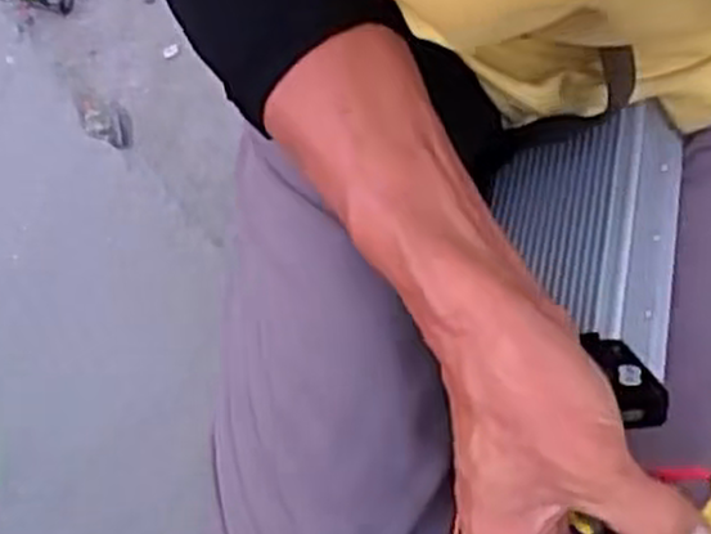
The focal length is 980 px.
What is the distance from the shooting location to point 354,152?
410 millimetres

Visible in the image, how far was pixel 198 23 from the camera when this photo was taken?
17.69 inches

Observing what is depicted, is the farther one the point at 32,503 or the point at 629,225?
the point at 32,503

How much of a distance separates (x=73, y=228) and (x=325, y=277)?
1.649ft

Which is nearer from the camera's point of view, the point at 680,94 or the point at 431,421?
the point at 431,421

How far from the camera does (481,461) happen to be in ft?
1.230

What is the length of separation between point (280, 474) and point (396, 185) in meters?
0.152

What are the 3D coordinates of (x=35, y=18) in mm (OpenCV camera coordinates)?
(-311, -240, 940)

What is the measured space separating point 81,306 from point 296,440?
49.9 cm

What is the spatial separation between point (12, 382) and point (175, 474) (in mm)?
171

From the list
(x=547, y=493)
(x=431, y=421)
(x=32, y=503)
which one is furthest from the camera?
(x=32, y=503)

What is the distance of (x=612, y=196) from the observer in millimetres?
484

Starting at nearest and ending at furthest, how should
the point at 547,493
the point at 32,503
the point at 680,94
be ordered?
the point at 547,493 < the point at 680,94 < the point at 32,503

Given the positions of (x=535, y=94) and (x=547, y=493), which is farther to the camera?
(x=535, y=94)

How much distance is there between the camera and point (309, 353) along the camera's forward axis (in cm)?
47.2

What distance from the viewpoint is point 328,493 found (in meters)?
0.446

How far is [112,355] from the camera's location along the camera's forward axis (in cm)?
89.4

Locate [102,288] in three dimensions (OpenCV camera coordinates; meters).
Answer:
(-0.236, 0.020, 0.904)

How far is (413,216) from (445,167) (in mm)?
37

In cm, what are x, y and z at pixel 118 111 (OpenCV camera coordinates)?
(-22.7, -14.9, 93.3)

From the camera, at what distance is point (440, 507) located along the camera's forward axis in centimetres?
45.1

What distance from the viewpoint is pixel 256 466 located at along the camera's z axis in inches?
18.82

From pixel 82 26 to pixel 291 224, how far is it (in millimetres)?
546
